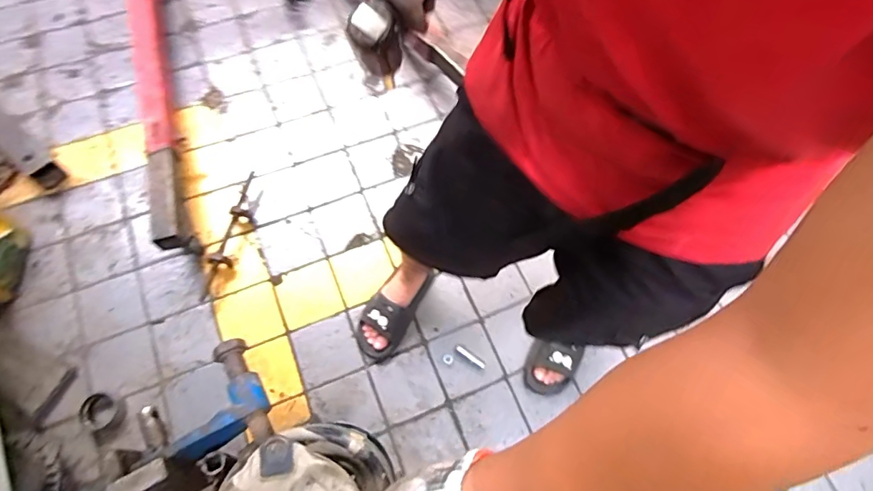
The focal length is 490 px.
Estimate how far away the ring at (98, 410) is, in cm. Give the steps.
Endpoints: (79, 411), (118, 411)
Actual size ≈ 9.3 cm
Size in pixels = 118 - 79 = 39 px
Depth = focal length · actual size / size in pixels = 490 · 9.3 / 39 = 116.8 cm
